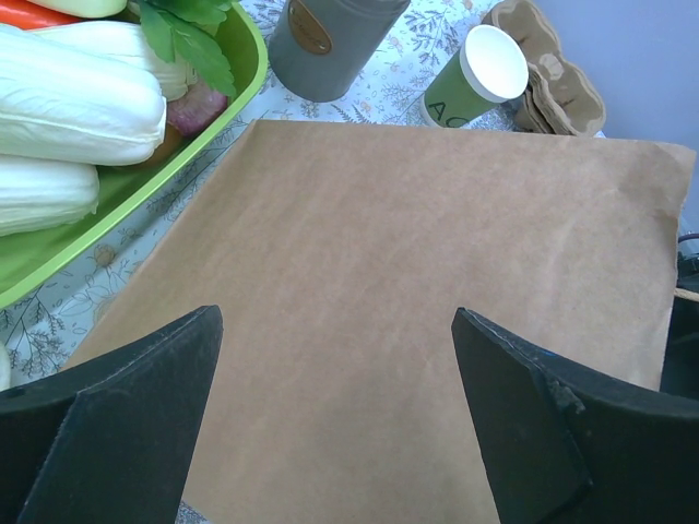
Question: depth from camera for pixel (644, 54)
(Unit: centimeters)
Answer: 63.7

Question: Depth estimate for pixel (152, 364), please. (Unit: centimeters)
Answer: 9.6

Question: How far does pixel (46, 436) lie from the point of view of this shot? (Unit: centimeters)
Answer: 6.2

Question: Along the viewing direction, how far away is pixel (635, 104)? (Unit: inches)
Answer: 27.0

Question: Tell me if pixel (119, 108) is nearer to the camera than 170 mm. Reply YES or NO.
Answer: NO

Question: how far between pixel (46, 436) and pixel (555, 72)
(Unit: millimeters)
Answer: 670

